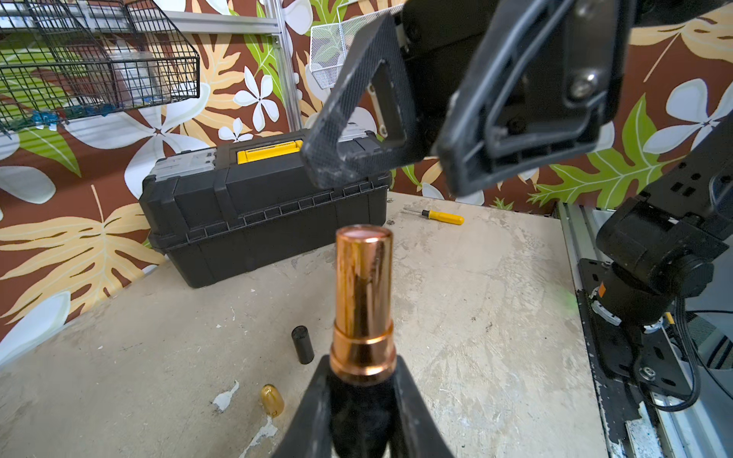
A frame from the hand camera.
**Question:** Estimate the camera's range to the black toolbox @ (x=257, y=213).
**Answer:** The scene depth at the black toolbox @ (x=257, y=213) is 42.5 cm.

**Question:** Which sits closer to the camera, the lipstick @ (x=363, y=294) or the desk @ (x=495, y=302), in this frame?
**Answer:** Measured from the camera, the closer of the lipstick @ (x=363, y=294) and the desk @ (x=495, y=302) is the lipstick.

**Question:** Compare the depth of the small black cylinder @ (x=302, y=344) and the yellow screwdriver @ (x=442, y=217); which is closer to the camera?
**Answer:** In this photo, of the small black cylinder @ (x=302, y=344) and the yellow screwdriver @ (x=442, y=217), the one closer to the camera is the small black cylinder.

**Question:** Is point (x=112, y=29) nearer the camera than point (x=451, y=136) is? Answer yes or no.
**Answer:** no

**Question:** Which one is more in the foreground, point (x=436, y=398) or point (x=107, y=236)?
**Answer:** Measured from the camera, the closer of point (x=436, y=398) and point (x=107, y=236) is point (x=436, y=398).

**Question:** Which is nearer to the camera, would you say: point (x=625, y=22) or point (x=522, y=442)?
**Answer:** In the depth comparison of point (x=625, y=22) and point (x=522, y=442), the closer one is point (x=625, y=22).

